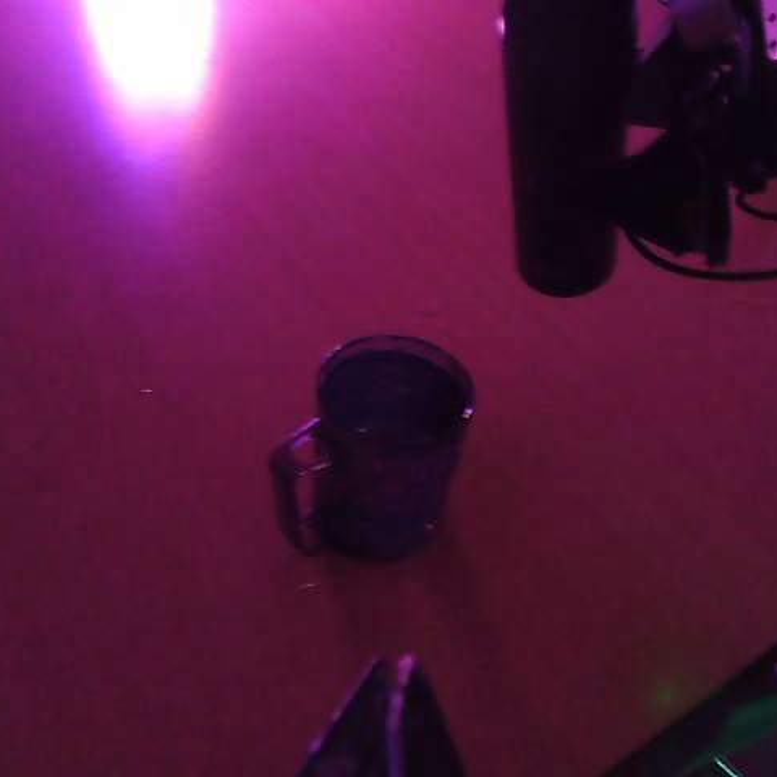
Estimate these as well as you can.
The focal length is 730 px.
estimated width of the cup at (386,445) ... 0.076m
the flask at (568,146) / the cup at (386,445) distance ... 0.177m
est. length of the cup at (386,445) ... 0.123m
the cup at (386,445) distance from viewpoint ... 0.337m
distance from camera to the flask at (568,146) ... 0.372m
